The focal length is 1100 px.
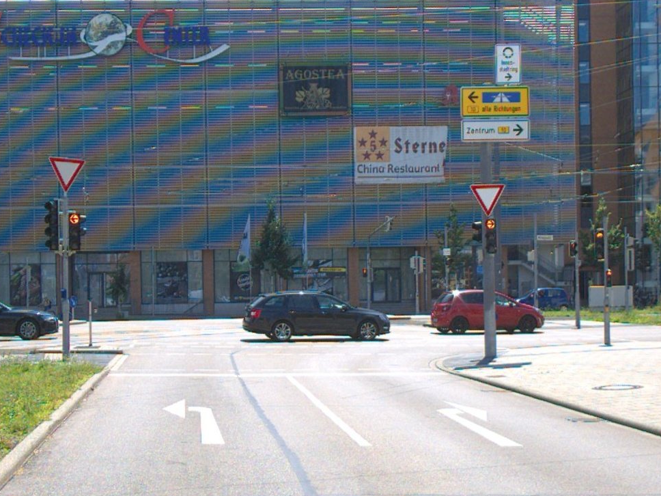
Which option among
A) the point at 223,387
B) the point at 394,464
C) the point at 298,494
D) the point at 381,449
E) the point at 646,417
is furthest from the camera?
the point at 223,387

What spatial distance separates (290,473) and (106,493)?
1.84 meters

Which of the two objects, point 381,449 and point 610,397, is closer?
point 381,449

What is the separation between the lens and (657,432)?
43.0 feet

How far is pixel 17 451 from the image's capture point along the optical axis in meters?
10.4

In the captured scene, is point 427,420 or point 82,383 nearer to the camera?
point 427,420

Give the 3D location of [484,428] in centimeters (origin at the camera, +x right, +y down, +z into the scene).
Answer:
(186, 208, 1338)

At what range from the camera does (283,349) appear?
30607 millimetres

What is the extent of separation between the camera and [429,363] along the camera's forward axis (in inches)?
1020

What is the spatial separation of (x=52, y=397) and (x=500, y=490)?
7.65 m

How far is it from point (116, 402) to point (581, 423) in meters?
6.58

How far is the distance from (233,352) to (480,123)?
28.5 feet

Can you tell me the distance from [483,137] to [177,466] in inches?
711

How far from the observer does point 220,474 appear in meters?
9.63

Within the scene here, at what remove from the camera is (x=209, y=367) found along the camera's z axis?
77.8 ft

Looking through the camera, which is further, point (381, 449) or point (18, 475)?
point (381, 449)

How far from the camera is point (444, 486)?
9224mm

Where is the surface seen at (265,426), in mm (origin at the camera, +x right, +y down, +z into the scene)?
(-784, 2074, 13326)

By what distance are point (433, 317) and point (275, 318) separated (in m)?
7.04

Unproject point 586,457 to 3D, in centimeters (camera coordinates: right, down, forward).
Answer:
(253, 198, 1101)

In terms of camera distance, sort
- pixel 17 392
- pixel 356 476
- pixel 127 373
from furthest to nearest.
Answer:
pixel 127 373
pixel 17 392
pixel 356 476

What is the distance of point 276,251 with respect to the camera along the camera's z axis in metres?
72.5

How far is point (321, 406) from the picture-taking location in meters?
15.7
